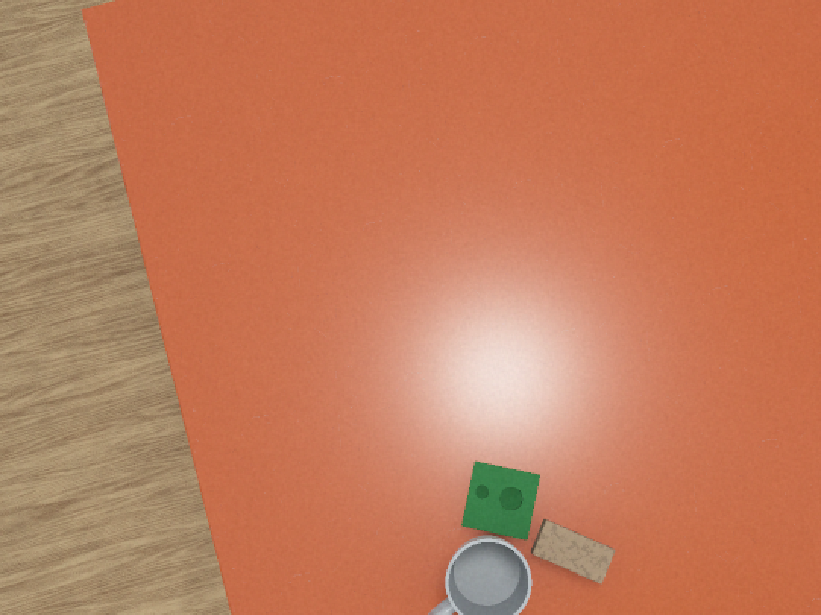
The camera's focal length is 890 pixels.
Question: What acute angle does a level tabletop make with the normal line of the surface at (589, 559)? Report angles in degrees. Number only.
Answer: 90

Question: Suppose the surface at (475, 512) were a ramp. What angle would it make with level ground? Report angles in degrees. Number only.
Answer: 0

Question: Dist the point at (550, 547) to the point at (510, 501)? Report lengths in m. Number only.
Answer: 0.06

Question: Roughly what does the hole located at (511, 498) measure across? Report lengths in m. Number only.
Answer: 0.02

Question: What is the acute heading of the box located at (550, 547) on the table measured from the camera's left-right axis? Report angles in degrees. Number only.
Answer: 24

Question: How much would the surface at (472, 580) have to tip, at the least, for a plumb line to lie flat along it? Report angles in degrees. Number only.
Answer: 90

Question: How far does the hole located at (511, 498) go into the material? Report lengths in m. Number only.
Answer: 0.01

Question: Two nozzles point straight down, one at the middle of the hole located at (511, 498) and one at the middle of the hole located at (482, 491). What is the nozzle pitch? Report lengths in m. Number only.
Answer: 0.03

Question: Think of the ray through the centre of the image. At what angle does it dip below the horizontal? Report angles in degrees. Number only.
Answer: 80

